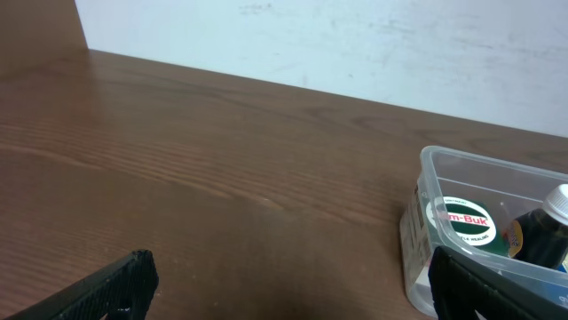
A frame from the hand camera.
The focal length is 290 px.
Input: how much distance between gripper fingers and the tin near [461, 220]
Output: About 0.22 meters.
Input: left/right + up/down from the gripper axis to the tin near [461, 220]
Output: 0.16 meters right, then 0.09 meters down.
